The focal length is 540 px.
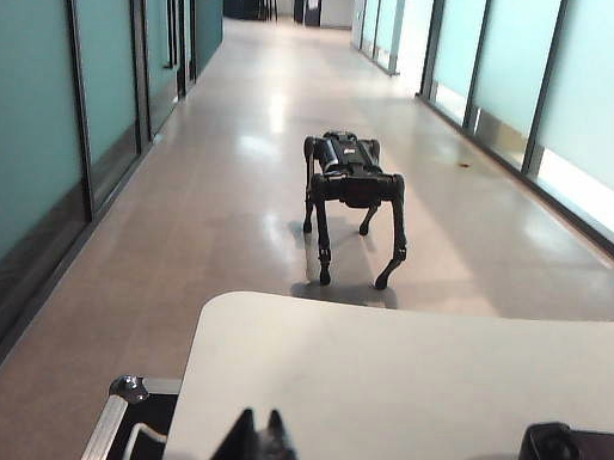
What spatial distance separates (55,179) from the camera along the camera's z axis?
6.324 ft

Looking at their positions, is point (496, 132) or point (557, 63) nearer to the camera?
point (557, 63)

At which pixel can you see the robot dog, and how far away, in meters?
(351, 191), 1.852 meters

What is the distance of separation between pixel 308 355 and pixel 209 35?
5.887m

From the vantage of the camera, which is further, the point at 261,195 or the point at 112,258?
the point at 261,195

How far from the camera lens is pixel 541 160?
3231 millimetres

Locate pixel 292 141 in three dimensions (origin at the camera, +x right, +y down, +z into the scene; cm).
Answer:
(-10.6, -62.9, 382.7)

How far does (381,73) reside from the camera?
6487mm

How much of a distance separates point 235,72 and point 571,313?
4591mm

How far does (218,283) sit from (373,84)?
171.94 inches

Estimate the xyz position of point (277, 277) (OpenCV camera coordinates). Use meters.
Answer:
(-0.114, 0.186, 2.117)

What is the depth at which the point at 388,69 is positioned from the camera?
21.012 ft

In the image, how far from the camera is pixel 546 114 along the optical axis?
3.118 metres

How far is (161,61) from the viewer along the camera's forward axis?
3.552 m

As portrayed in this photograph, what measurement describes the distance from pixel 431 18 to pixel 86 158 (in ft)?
12.524

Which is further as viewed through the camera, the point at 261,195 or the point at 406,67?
the point at 406,67

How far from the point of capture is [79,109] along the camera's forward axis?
2.097 meters

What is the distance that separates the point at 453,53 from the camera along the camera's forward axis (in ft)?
15.000
